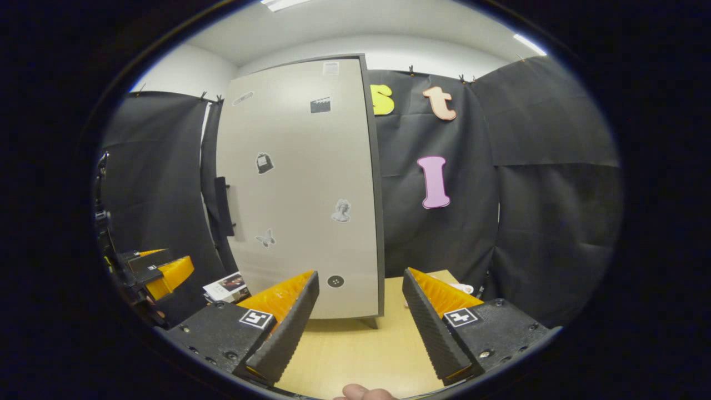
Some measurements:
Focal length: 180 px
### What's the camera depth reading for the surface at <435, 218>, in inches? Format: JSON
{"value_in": 36.4}

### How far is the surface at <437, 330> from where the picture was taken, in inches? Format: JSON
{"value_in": 2.4}

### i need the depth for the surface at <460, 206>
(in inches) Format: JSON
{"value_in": 35.4}

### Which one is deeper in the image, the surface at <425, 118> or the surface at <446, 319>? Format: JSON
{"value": "surface at <425, 118>"}

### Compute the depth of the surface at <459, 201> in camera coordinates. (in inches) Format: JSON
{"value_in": 35.4}

